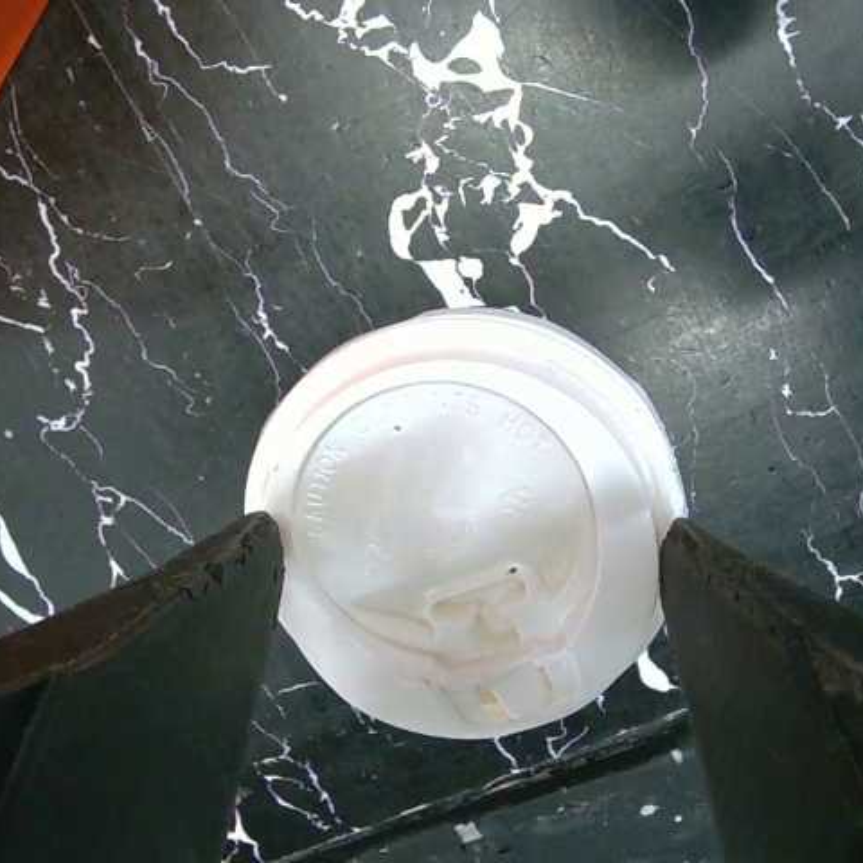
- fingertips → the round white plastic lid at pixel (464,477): 13 millimeters
